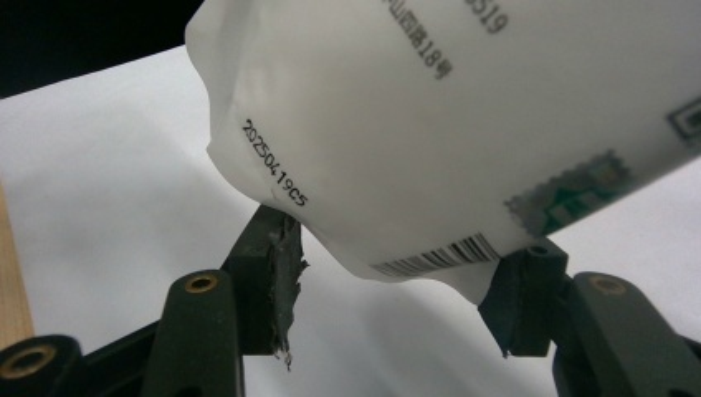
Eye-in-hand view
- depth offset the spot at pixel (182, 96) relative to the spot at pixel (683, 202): 93 mm
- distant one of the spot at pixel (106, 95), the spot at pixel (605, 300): the spot at pixel (106, 95)
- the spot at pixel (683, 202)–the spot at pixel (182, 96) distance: 307 mm
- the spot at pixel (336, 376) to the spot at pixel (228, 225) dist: 88 mm
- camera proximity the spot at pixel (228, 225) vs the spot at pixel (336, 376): the spot at pixel (336, 376)
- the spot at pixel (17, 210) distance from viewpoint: 189 mm
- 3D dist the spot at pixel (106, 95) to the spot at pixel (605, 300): 327 mm
